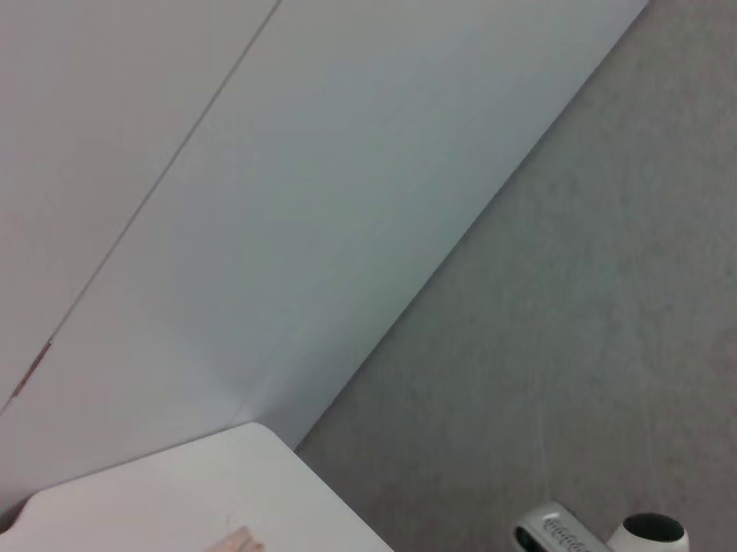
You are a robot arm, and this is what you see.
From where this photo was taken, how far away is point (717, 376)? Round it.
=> Approximately 40 inches
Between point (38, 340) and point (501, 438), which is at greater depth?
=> Point (501, 438)
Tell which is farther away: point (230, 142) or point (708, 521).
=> Point (708, 521)
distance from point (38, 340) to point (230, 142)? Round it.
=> Approximately 7 inches
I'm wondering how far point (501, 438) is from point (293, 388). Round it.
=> Approximately 15 inches
